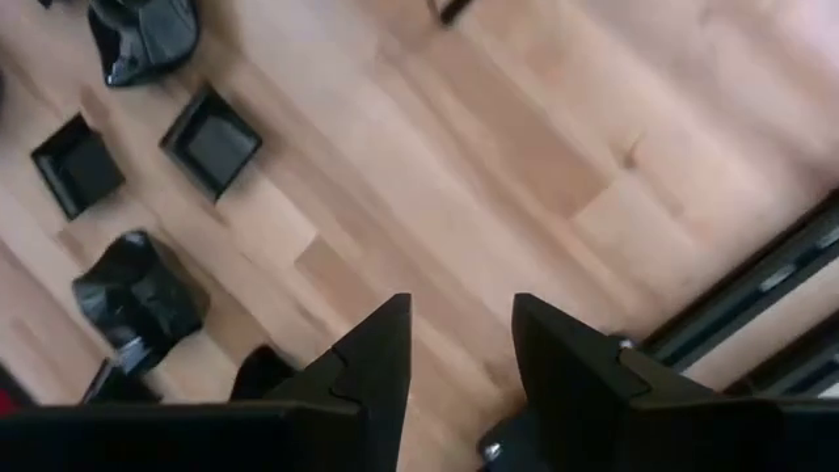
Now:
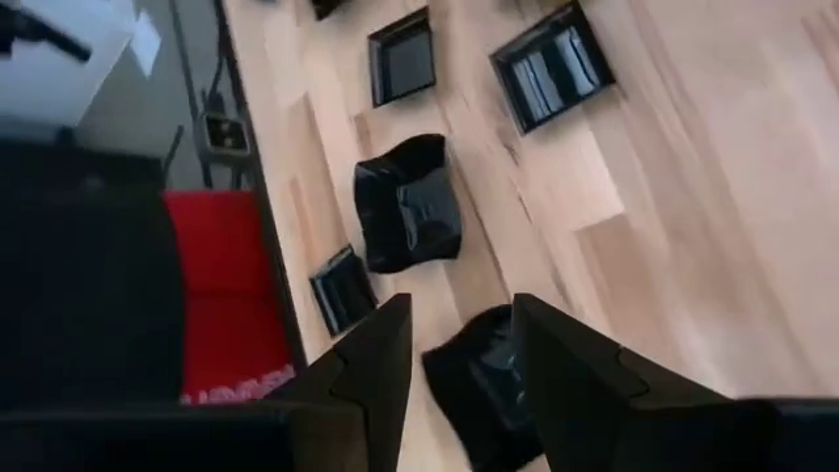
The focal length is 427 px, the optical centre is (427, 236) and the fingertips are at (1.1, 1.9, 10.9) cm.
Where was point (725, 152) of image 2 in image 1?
[360, 167]
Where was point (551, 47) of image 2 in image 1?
[210, 124]
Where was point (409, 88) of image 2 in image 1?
[102, 190]
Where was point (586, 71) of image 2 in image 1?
[246, 135]
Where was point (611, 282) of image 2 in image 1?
[337, 293]
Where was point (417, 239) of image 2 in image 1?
[166, 325]
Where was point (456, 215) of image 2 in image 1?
[196, 290]
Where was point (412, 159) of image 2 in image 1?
[131, 257]
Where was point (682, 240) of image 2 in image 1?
[363, 238]
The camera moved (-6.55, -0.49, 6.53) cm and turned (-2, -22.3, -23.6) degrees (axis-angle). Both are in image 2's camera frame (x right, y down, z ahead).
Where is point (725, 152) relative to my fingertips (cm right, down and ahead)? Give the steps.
In image 1: (360, 167)
Lens distortion: small
Corrected for the turn = (360, 167) rotated by (2, 22.3, 23.6) degrees = (562, 163)
Shift in x = 562 - 725 = -163 px
Pixels from centre = 562 - 427 = 135 px
Depth = (focal length * move right - pixels from centre * move ahead) / shift = (427 * (-6.55) - 135 * 6.53) / (-163) = (-2796.85 - 881.55) / (-163) = -3678.4 / (-163) = 22.6 cm
Right of the camera: about 16.0 cm
Down from the camera: about -4.5 cm
From the fingertips = (right, down, depth) - fingertips = (16.0, -4.5, 22.6) - (1.1, 1.9, 10.9) = (14.9, -6.4, 11.7) cm
Between the fingers? no
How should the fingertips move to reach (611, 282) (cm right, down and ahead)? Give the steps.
In image 1: (337, 293)
Lens distortion: small
Corrected for the turn = (337, 293) rotated by (2, 22.3, 23.6) degrees = (489, 271)
Shift in x = 489 - 611 = -122 px
Pixels from centre = 489 - 427 = 62 px
Depth = (focal length * move right - pixels from centre * move ahead) / shift = (427 * (-6.55) - 62 * 6.53) / (-122) = (-2796.85 - 404.86) / (-122) = -3201.71 / (-122) = 26.2 cm
Right of the camera = (x - centre x) * depth / focal length = (611 - 427) * 26.2 / 427 = 11.3 cm
Down from the camera = (y - centre y) * depth / focal length = (282 - 236) * 26.2 / 427 = 2.8 cm
From the fingertips = (right, down, depth) - fingertips = (11.3, 2.8, 26.2) - (1.1, 1.9, 10.9) = (10.2, 0.9, 15.3) cm
Between the fingers? no
